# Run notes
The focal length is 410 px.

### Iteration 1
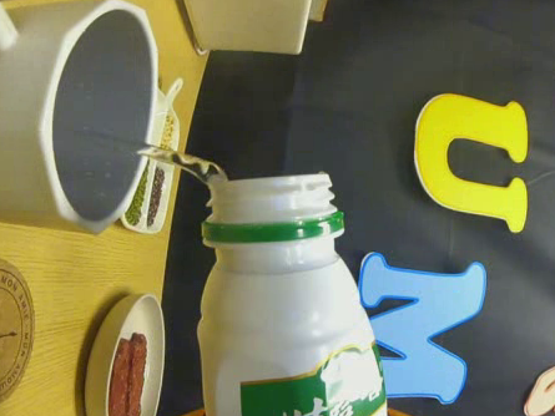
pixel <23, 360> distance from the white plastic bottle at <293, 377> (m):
0.20

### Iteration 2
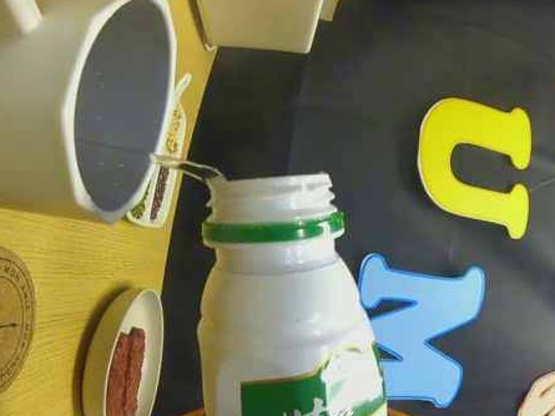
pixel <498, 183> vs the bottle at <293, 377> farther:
pixel <498, 183>
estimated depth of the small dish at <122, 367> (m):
0.34
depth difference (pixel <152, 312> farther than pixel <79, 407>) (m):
0.14

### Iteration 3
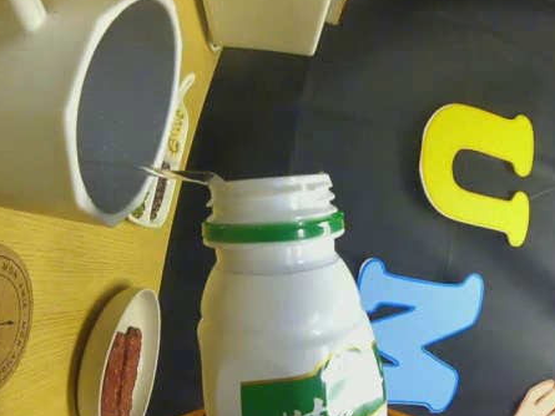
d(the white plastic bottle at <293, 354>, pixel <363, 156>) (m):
0.65
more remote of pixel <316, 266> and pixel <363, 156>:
pixel <363, 156>

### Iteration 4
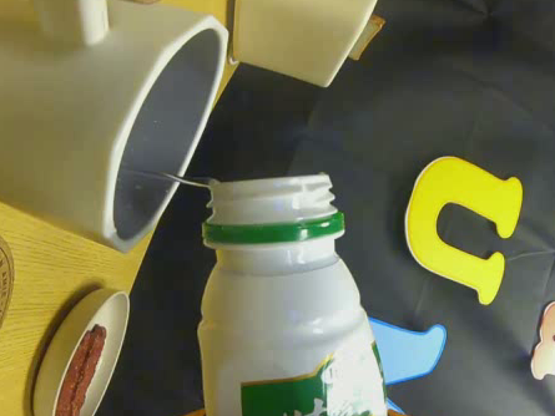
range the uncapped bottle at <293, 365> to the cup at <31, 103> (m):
0.10
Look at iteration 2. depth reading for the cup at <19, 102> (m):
0.09
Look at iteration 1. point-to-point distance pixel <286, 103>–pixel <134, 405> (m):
0.59
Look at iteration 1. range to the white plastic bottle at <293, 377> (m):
0.09
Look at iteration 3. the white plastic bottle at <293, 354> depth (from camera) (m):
0.09
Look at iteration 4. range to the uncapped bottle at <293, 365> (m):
0.09
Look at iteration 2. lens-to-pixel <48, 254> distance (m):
0.24
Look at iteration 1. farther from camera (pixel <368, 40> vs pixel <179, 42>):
pixel <368, 40>
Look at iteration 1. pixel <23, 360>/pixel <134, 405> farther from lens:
pixel <134, 405>
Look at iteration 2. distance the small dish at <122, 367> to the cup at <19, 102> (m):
0.33
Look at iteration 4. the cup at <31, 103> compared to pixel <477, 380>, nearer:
cup at <31, 103>
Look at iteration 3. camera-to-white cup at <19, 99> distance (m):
0.09
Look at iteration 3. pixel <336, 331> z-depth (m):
0.10
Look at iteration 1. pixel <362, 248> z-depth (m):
0.70
